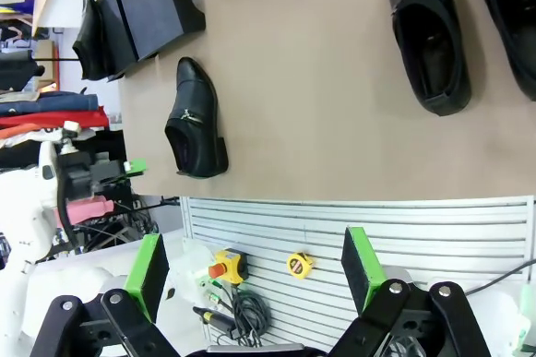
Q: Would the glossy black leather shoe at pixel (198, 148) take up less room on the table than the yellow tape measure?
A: No.
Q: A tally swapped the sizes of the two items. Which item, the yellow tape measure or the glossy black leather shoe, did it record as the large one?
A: The yellow tape measure.
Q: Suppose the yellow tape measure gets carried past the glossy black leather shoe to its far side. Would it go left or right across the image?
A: Left.
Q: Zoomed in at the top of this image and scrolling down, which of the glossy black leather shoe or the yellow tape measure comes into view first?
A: The glossy black leather shoe.
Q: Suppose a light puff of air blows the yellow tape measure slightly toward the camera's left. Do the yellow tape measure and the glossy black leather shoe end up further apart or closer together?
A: Closer together.
